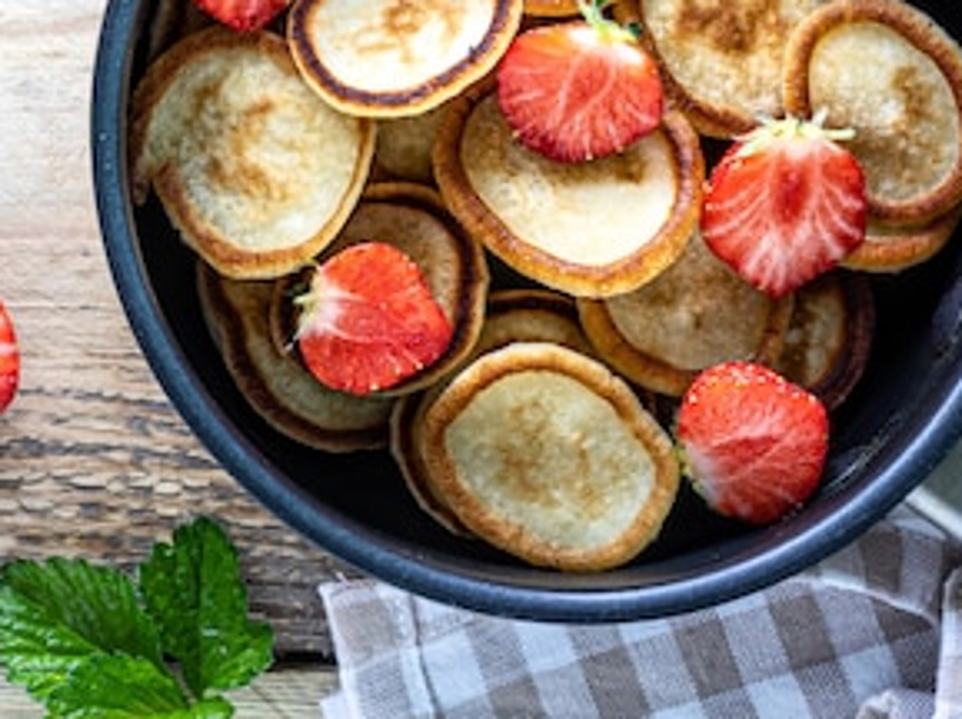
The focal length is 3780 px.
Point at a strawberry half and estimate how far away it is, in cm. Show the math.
Location: (787, 204)
Endpoints: (740, 274), (830, 131)
Apparent span = √((830 - 740)² + (274 - 131)²) = 169 px
Physical span ≈ 3.4 cm
Depth = focal length · physical span / apparent span = 3780 · 3.4 / 169 = 76.0 cm
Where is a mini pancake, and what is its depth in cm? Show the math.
Location: (570, 201)
Endpoints: (434, 168), (694, 228)
Apparent span = √((694 - 434)² + (228 - 168)²) = 267 px
Physical span ≈ 5.5 cm
Depth = focal length · physical span / apparent span = 3780 · 5.5 / 267 = 77.9 cm
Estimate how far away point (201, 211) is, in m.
0.79
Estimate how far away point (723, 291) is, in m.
0.79
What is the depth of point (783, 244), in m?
0.76
